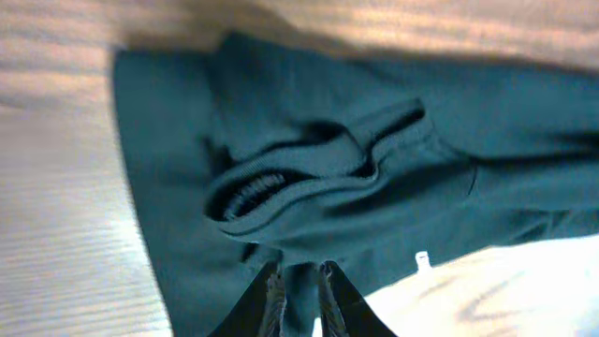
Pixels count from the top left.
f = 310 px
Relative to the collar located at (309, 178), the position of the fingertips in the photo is lower.
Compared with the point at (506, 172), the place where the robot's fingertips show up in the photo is lower.
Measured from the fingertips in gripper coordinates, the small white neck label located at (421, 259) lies 0.10 m to the right, 0.11 m down and 0.13 m forward.
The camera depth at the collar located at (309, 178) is 0.21 m.
